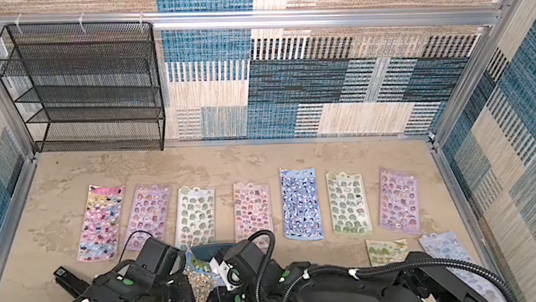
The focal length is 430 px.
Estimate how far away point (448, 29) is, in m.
1.012
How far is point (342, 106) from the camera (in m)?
1.190
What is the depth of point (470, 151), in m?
1.125
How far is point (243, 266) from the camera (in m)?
0.742
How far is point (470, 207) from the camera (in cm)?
113.0
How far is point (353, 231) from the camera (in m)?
1.044
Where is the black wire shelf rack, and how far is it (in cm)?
(71, 86), 112.1 cm
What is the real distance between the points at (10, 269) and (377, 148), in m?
1.009
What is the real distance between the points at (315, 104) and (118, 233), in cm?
63.1
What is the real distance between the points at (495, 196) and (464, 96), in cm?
28.2
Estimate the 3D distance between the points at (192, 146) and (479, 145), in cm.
75.7
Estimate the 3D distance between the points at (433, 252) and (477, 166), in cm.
28.3
